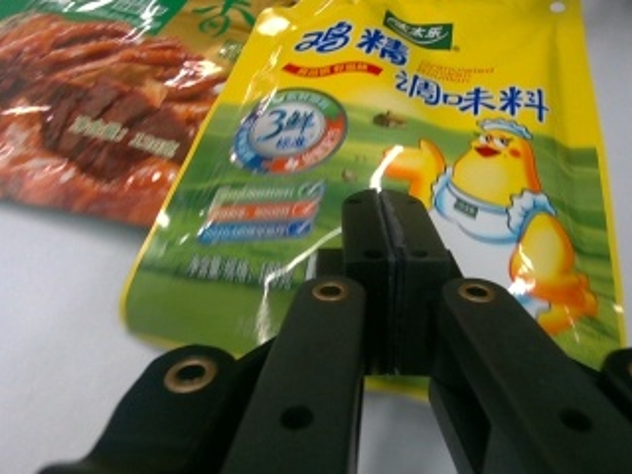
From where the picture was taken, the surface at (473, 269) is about 120 millimetres away.
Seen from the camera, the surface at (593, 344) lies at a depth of 112 millimetres.
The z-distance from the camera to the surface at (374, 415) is 121 millimetres.
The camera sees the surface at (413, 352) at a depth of 83 millimetres.
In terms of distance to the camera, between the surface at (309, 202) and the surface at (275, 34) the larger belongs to the surface at (275, 34).
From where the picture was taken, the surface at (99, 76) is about 191 millimetres away.
